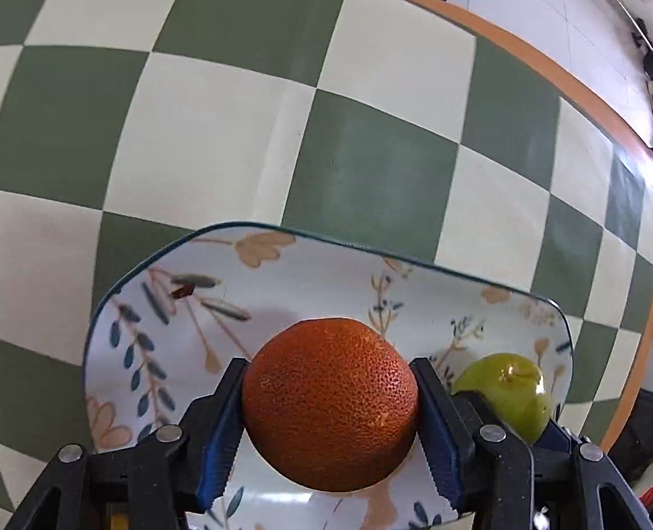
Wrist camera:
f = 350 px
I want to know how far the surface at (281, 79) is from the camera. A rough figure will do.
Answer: 14 centimeters
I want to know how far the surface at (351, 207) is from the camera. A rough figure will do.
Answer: 16 centimeters
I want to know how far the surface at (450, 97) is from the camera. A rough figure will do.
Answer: 17 centimeters
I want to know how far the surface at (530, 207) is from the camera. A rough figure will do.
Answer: 19 centimeters
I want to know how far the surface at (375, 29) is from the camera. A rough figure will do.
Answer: 15 centimeters
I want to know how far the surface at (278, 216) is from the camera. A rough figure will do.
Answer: 15 centimeters
